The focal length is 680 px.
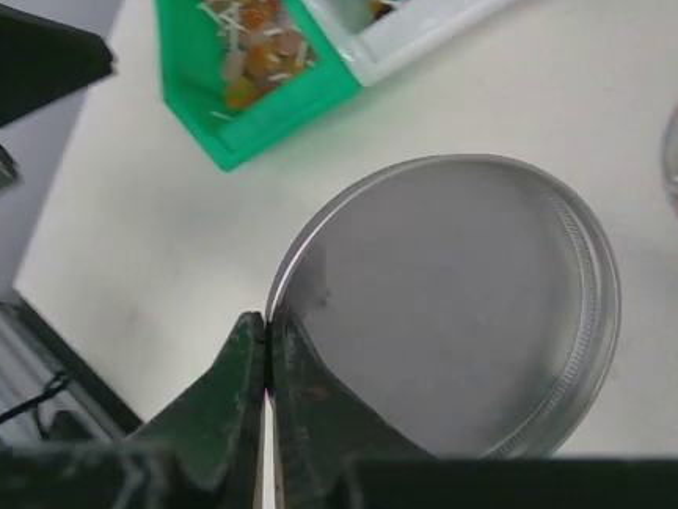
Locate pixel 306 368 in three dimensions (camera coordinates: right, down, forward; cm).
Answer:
(-0.5, 1.8, 10.7)

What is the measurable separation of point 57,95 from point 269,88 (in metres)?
0.203

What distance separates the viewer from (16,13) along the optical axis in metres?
0.255

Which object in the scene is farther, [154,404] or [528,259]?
[154,404]

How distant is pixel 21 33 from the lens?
0.839 feet

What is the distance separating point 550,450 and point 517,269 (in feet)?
0.158

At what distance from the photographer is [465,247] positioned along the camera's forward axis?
0.155 metres

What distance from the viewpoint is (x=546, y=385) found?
17.2cm

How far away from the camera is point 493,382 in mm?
169

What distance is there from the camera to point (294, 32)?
440mm

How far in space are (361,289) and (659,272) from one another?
214 mm

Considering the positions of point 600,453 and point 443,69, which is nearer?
point 600,453

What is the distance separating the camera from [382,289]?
0.504 feet

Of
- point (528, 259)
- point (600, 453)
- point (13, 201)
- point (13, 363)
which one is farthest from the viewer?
point (13, 201)

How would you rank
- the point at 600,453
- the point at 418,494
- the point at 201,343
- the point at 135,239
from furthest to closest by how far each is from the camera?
the point at 135,239
the point at 201,343
the point at 600,453
the point at 418,494

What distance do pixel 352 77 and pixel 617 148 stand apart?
150 mm

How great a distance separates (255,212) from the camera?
0.479m

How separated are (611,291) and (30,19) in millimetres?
229

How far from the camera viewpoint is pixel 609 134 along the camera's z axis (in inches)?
13.44

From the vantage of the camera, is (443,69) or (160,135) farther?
(160,135)

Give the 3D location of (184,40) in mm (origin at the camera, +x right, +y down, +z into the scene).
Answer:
(-109, -151, 467)

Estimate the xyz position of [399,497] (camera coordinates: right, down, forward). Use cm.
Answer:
(0.3, 1.2, 3.3)

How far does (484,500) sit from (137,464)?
0.67 inches
